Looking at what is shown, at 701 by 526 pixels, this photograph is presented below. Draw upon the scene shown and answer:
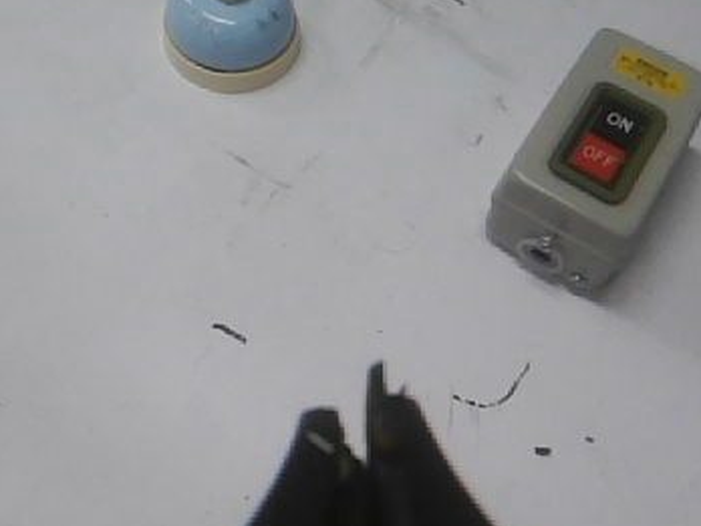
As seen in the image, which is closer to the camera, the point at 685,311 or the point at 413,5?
the point at 685,311

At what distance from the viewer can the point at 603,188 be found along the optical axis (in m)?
0.38

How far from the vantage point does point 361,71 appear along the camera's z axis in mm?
461

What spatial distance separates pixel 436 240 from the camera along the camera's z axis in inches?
16.63

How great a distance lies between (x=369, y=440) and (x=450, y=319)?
306mm

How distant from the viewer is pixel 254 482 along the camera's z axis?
0.37 metres

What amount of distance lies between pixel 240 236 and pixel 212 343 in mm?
49

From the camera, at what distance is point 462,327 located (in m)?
0.41

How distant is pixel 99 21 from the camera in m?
0.46

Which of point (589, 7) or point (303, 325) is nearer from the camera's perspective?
point (303, 325)

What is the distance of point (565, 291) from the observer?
16.41 inches

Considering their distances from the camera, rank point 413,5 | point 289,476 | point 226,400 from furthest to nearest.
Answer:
point 413,5 > point 226,400 > point 289,476

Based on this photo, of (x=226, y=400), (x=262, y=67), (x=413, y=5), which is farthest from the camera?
(x=413, y=5)

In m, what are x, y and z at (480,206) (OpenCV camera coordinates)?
(0.057, -0.025, 0.432)

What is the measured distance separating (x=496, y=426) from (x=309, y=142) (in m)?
0.15

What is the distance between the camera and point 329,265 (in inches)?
16.23

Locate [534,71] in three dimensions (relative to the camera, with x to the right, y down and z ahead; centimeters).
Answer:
(8.8, -9.2, 47.1)

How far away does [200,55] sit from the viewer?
17.03 inches

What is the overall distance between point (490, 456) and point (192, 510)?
0.11 meters

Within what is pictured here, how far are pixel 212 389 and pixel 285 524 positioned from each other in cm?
30.0

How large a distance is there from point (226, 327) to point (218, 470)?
0.06m

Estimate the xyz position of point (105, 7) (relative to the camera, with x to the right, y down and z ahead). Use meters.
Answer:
(-0.116, -0.121, 0.464)

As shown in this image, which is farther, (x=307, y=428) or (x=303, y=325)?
(x=303, y=325)
